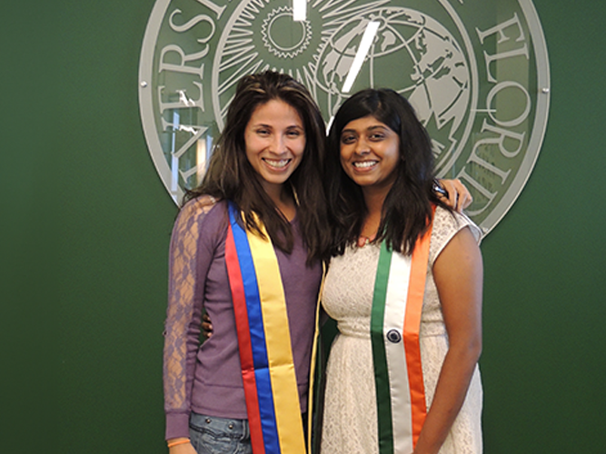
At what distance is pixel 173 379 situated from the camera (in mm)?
1288

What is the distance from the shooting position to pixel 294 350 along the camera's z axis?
138 centimetres

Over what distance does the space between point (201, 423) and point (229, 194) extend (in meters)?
0.47

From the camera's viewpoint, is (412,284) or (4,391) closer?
(412,284)

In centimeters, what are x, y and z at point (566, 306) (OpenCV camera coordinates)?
(74, 22, 181)

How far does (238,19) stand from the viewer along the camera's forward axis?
1.77 metres

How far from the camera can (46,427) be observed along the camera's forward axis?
1827 millimetres

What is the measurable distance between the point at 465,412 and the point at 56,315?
115cm

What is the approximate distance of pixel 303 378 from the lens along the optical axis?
140 cm

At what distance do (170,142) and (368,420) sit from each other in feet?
3.00

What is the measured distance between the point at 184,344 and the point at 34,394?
0.77 m

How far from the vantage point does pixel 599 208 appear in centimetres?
181

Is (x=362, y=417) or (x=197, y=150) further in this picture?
(x=197, y=150)

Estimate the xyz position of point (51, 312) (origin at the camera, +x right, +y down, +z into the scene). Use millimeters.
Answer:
(-703, 240, 1819)

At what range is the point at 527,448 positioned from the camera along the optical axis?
181 centimetres

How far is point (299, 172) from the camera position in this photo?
57.1 inches

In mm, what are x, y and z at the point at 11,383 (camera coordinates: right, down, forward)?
(-814, 437, 1819)

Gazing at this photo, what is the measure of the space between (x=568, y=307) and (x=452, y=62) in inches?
29.9

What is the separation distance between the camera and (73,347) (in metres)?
1.82

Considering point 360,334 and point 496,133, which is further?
point 496,133

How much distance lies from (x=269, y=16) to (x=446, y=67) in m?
0.51
